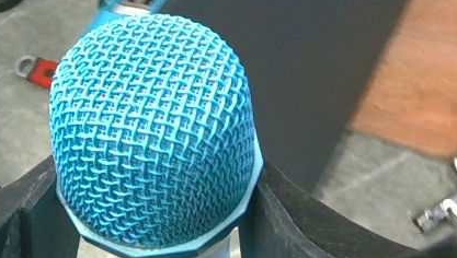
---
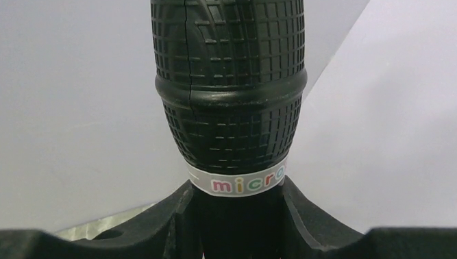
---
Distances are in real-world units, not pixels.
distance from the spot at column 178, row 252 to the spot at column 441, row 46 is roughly ten inches
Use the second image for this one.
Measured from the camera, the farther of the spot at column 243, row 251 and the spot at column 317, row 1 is the spot at column 317, row 1.
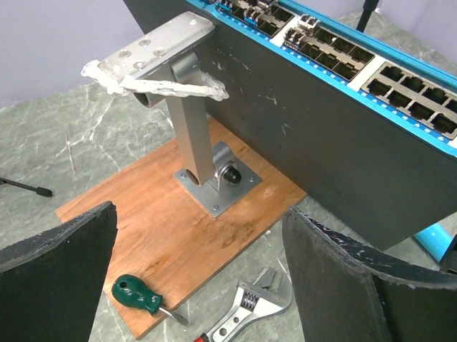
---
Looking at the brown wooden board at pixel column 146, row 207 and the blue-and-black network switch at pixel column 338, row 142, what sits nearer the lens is the blue-and-black network switch.
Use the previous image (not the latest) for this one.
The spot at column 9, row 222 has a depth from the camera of fifteen inches.
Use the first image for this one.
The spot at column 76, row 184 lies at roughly four inches from the camera.
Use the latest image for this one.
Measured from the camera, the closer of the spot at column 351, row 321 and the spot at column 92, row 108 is the spot at column 351, row 321.
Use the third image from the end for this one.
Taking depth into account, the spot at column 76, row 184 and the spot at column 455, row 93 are twenty inches apart.
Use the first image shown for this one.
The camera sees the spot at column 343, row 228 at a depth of three inches.
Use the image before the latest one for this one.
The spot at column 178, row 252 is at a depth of four inches.
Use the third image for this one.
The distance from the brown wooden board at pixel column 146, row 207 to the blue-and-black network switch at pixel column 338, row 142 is eleven inches.
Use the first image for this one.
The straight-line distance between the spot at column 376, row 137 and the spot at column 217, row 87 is eighteen inches.
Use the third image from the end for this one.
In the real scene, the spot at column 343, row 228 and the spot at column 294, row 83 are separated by twelve inches, point to point.
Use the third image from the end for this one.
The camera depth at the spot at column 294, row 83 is fifteen inches.
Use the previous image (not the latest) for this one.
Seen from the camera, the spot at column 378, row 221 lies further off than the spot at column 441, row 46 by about four inches.
